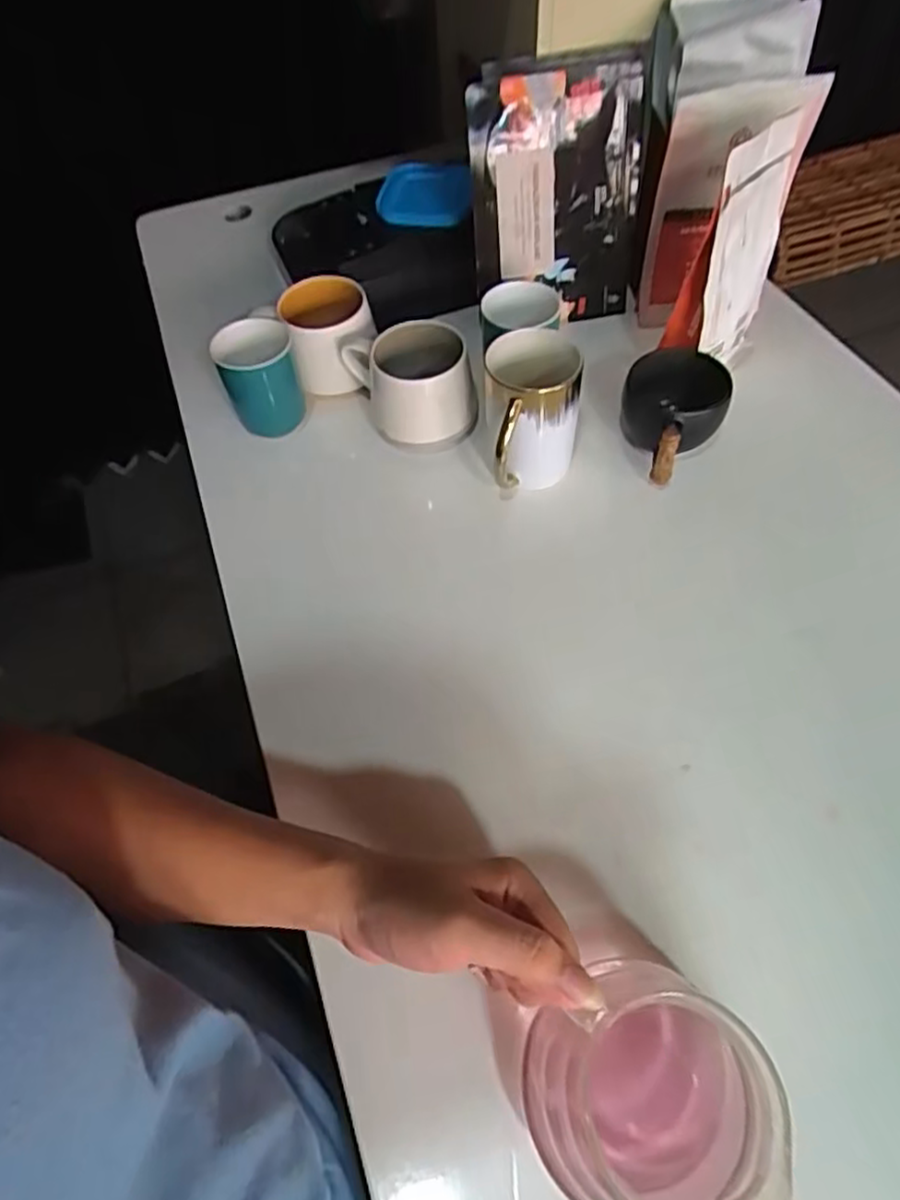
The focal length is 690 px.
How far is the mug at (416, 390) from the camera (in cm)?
58.2
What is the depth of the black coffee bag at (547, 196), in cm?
61.6
